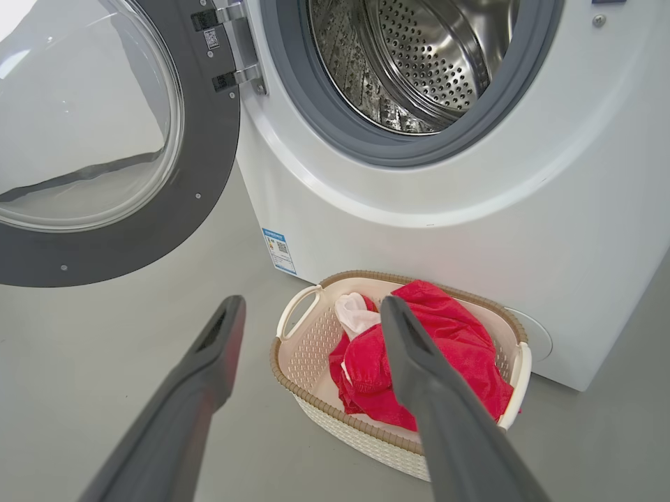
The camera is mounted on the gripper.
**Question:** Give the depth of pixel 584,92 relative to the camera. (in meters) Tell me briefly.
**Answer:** About 0.297 meters.

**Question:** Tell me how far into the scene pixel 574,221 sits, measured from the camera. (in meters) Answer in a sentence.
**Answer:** Pixel 574,221 sits about 0.350 meters away.

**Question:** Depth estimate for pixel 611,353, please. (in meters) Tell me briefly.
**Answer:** Close to 0.513 meters.

